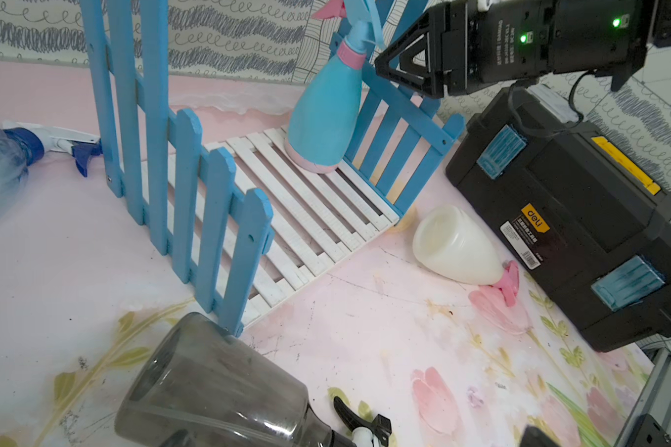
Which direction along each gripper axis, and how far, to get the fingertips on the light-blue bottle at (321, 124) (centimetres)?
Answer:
Left 4.2 cm; up 4.0 cm; forward 36.9 cm.
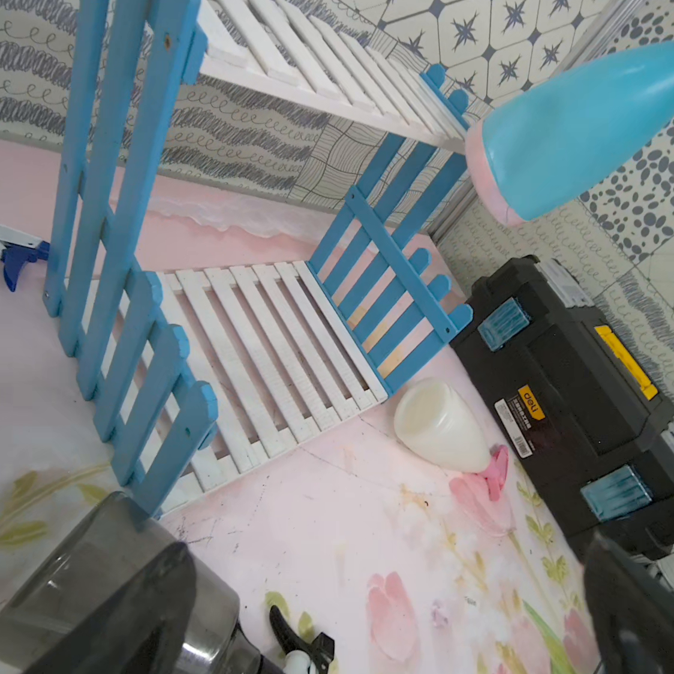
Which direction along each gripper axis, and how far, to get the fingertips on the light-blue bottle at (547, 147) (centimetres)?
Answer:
Right 10.6 cm; up 7.0 cm; forward 23.1 cm.
